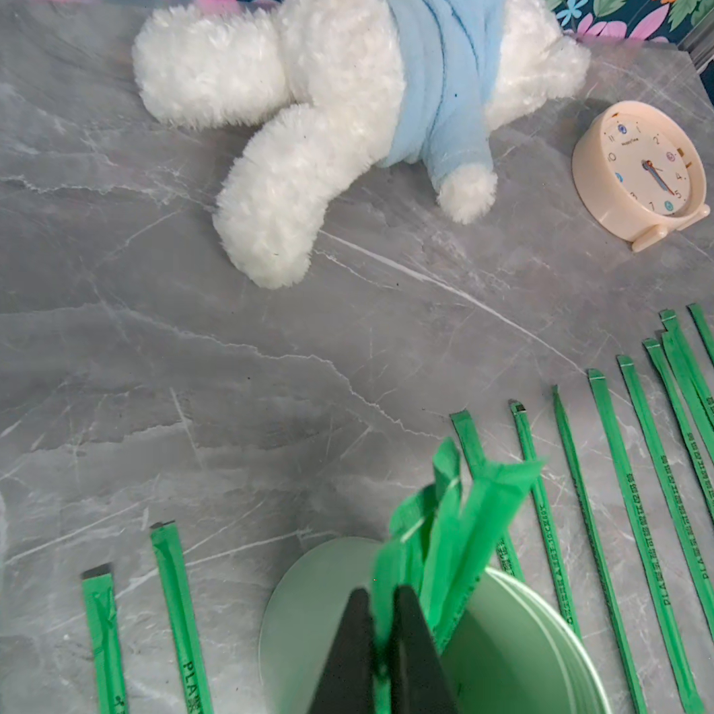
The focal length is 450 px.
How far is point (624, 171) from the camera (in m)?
0.418
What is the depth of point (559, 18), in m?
0.502
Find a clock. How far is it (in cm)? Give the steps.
Pixel: (636, 163)
Opposite edges: (604, 111), (669, 232)
Apparent size = √((669 − 604)² + (232 − 111)²) = 137 px
Actual size ≈ 12.3 cm
Depth = focal length × actual size / apparent size = 450 × 12.3 / 137 = 40.4 cm
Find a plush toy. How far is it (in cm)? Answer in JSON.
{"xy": [390, 62], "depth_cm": 27.0}
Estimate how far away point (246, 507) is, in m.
0.268
